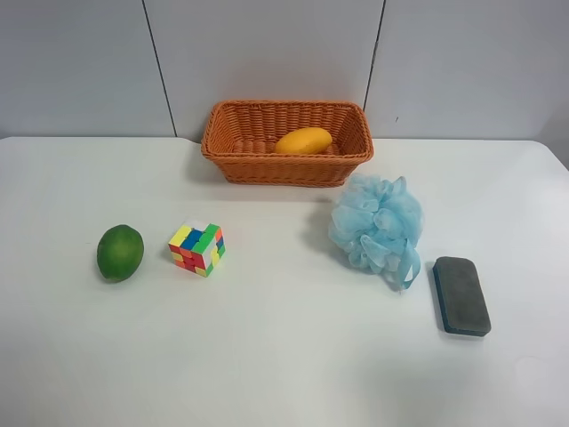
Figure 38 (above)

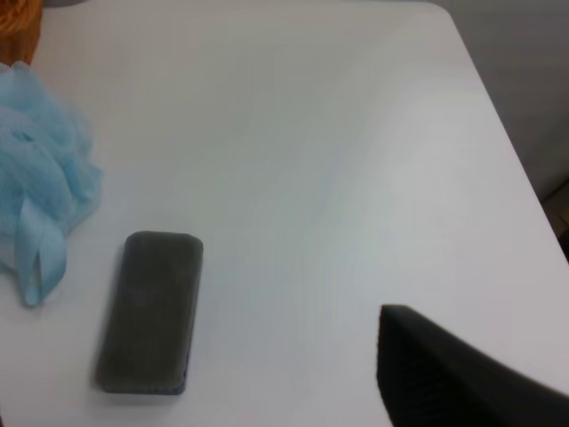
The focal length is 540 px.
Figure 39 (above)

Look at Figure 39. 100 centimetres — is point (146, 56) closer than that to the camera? yep
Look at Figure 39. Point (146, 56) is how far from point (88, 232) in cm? 23.4 centimetres
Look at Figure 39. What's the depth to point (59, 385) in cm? 37.0 centimetres
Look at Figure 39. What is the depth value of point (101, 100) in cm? 53.9 centimetres
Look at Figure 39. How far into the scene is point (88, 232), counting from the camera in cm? 44.6 centimetres
